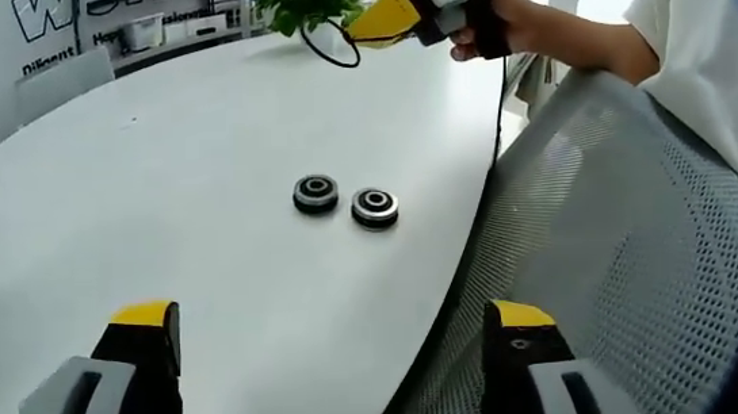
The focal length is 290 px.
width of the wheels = 4.1 cm
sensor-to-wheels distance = 26.2 cm
